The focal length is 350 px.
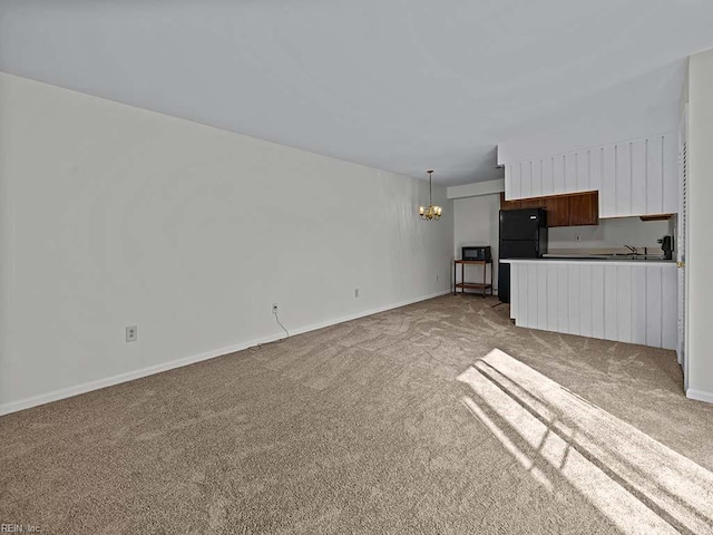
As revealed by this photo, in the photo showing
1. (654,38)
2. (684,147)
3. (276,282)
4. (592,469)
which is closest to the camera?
(592,469)

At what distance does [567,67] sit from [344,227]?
3235mm

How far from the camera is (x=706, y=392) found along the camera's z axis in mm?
2418

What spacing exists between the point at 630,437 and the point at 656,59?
2.51 meters

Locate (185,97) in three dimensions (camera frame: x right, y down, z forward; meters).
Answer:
(-1.40, -1.39, 2.87)

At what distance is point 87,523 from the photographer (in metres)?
1.44

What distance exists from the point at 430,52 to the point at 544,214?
352cm

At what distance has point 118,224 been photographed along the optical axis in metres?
2.92

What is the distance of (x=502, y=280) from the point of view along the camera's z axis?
20.1 feet

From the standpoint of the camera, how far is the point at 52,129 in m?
2.61

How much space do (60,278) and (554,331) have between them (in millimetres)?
5007

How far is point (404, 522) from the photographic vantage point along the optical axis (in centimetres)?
142

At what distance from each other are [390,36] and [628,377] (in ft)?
10.3

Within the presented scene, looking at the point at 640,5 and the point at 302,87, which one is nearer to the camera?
the point at 640,5

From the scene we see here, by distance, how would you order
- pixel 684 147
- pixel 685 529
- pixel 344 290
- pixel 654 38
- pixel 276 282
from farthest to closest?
1. pixel 344 290
2. pixel 276 282
3. pixel 684 147
4. pixel 654 38
5. pixel 685 529

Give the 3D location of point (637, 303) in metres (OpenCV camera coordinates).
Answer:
(3.00, 0.39, 3.74)

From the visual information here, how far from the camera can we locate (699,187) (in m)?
2.42

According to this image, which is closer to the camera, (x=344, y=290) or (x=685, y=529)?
(x=685, y=529)

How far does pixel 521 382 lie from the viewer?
2.79 m

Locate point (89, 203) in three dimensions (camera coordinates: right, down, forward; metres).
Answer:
(-2.11, -0.51, 2.77)

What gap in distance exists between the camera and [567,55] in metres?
2.32

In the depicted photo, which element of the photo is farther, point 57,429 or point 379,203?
point 379,203

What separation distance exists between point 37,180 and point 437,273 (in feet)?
20.6
